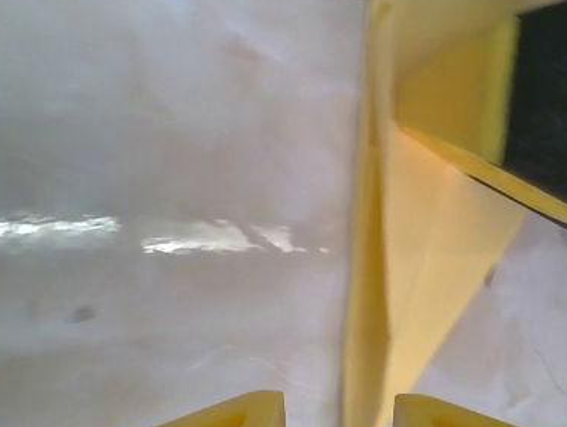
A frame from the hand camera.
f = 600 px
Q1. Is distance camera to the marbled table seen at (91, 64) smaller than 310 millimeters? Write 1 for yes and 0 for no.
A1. 1

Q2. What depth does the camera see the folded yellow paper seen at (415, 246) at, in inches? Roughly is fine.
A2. 7 inches.

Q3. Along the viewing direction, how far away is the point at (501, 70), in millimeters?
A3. 137 millimeters.

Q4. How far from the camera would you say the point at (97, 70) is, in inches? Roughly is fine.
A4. 5 inches.

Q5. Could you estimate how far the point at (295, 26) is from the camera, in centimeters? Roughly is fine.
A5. 16 centimeters.

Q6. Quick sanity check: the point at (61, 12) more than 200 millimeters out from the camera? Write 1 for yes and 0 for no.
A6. 0

